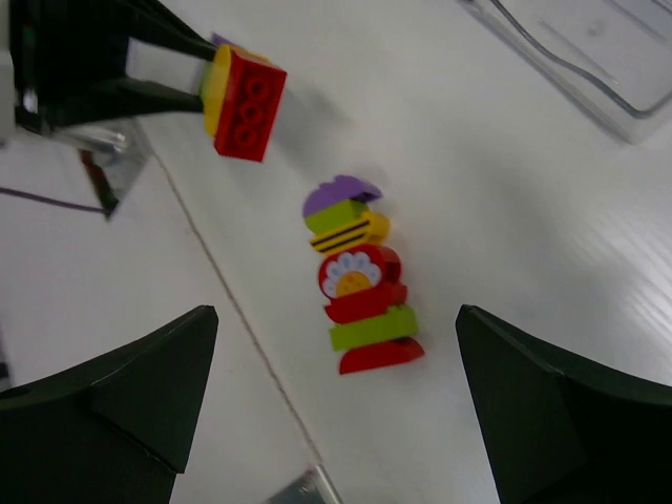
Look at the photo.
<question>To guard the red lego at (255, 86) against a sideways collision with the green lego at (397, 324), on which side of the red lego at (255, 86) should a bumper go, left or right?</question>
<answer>Right.</answer>
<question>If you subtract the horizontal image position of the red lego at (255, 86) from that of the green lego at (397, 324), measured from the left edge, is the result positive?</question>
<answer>Yes.</answer>
